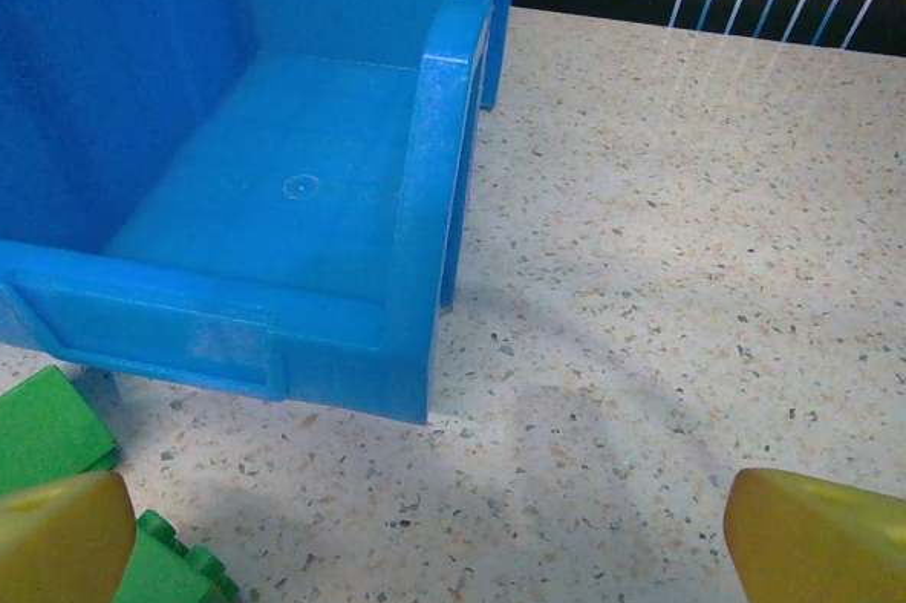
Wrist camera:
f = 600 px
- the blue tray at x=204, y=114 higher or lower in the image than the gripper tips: Higher
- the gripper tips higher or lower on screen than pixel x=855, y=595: Higher
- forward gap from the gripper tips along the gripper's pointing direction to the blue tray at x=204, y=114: 9 inches
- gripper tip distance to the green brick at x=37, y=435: 5 inches
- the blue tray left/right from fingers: Left by 4 inches
